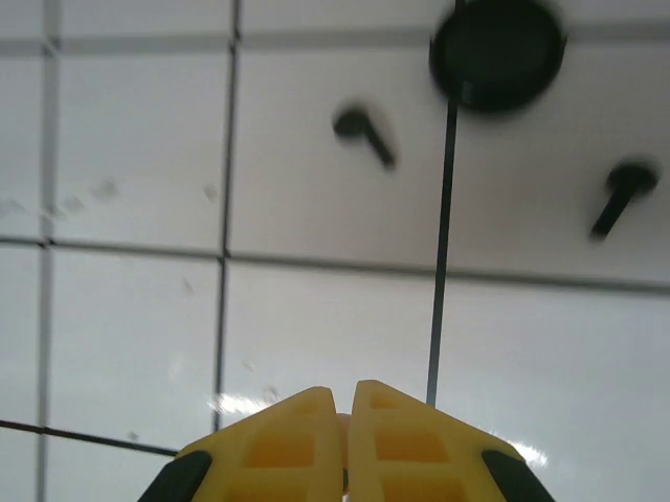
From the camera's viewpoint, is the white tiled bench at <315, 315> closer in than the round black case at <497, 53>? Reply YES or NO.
NO.
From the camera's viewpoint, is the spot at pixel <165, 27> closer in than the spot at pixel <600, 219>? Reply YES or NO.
NO.
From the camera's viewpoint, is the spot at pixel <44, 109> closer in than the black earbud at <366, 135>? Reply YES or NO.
NO.
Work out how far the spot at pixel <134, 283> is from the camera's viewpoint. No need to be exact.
Approx. 205 mm.
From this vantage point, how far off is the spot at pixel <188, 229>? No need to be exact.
Approx. 198 mm.
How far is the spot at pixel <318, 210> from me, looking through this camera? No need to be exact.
Approx. 186 mm.
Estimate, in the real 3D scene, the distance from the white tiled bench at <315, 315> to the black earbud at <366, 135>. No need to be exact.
Approx. 82 mm.
